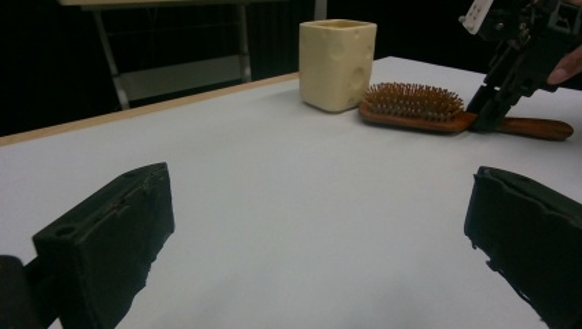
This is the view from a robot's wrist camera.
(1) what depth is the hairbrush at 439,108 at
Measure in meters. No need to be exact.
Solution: 0.36 m
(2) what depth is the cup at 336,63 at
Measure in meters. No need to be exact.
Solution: 0.37 m
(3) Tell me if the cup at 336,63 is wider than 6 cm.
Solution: Yes
